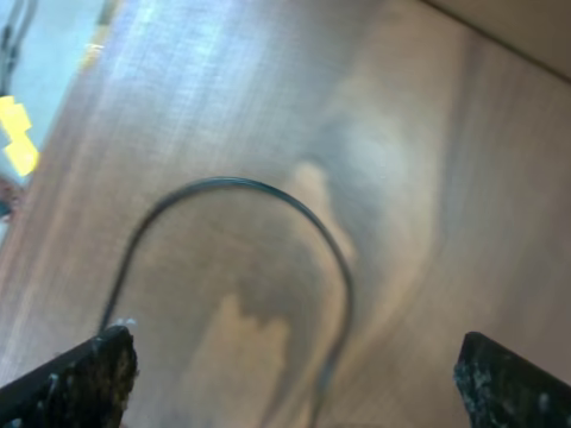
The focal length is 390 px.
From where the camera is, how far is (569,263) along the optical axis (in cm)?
23.2

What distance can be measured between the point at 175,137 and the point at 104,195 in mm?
60

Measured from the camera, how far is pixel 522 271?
9.24 inches

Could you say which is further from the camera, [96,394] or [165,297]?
[165,297]

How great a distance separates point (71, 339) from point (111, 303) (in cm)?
3.7

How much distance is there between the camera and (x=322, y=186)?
0.240 metres

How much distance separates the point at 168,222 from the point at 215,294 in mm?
55

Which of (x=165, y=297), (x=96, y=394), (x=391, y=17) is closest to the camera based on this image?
(x=96, y=394)

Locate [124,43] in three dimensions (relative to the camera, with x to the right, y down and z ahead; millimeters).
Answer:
(-100, -106, 243)

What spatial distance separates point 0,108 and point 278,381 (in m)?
0.694

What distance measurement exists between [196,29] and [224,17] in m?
0.018

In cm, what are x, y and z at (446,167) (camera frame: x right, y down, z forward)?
(10.0, -2.9, 23.4)

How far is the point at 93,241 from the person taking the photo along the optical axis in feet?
0.830

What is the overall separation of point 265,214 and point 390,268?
0.085 m

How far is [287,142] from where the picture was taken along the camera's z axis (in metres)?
0.240

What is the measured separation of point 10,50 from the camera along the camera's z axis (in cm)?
65.7

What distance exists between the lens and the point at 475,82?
0.229m

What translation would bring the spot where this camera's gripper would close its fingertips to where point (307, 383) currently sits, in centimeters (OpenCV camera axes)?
(1.2, 7.6, 15.4)

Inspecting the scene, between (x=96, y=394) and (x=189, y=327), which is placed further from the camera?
(x=189, y=327)

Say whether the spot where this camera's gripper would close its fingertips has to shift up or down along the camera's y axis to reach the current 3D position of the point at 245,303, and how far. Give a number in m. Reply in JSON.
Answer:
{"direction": "down", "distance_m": 0.024}

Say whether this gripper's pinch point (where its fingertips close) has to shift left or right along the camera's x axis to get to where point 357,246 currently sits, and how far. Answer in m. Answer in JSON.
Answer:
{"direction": "right", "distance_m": 0.043}

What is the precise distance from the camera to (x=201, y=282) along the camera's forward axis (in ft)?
0.818

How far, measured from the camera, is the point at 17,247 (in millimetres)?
257

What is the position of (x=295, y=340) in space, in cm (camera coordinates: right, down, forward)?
(0.7, 8.1, 24.8)

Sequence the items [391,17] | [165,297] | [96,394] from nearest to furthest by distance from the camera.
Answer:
[96,394], [391,17], [165,297]

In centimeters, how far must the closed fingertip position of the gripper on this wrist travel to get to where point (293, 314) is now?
15.5
